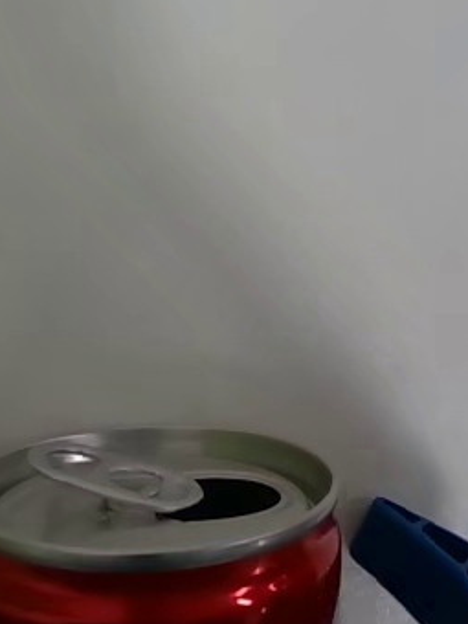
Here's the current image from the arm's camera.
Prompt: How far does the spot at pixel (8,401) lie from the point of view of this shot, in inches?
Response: Roughly 4.8 in.

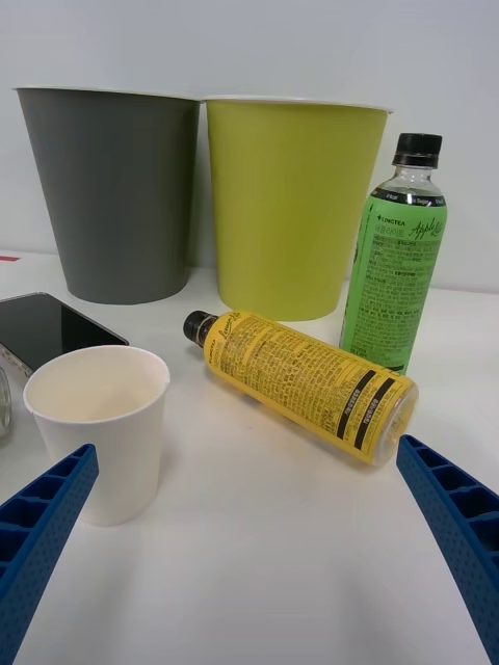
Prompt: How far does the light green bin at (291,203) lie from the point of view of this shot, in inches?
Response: Roughly 16.2 in.

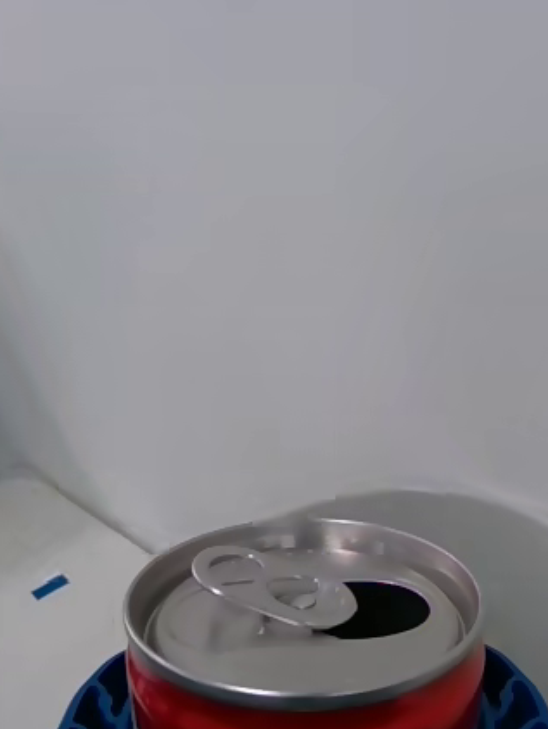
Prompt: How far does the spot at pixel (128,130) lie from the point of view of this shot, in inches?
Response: Roughly 19.5 in.

